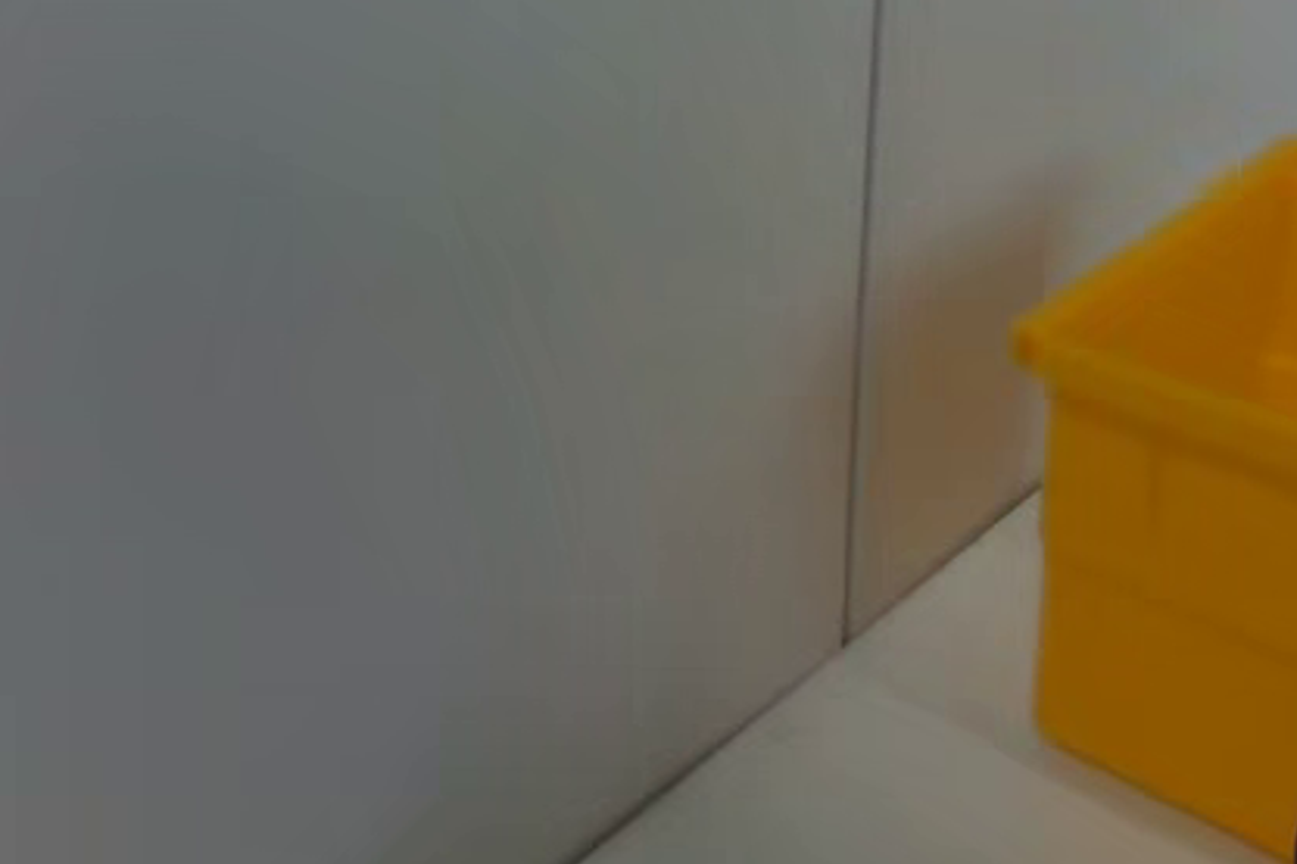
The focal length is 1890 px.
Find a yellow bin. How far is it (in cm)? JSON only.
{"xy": [1239, 497], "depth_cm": 39.4}
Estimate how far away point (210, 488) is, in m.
0.324
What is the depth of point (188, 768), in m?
0.340
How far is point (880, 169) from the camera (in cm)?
45.5
